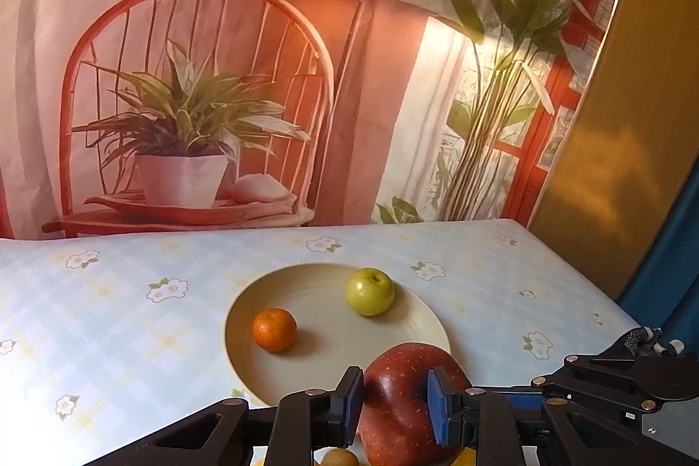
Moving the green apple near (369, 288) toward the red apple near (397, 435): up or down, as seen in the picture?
Down
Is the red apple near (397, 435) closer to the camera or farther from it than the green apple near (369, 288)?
Closer
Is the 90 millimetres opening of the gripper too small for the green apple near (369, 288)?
No
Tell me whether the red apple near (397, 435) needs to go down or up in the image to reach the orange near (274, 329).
Up
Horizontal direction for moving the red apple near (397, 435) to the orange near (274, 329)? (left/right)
Left
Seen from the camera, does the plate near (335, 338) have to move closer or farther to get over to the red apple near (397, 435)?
Closer
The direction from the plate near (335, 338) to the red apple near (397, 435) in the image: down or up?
Down
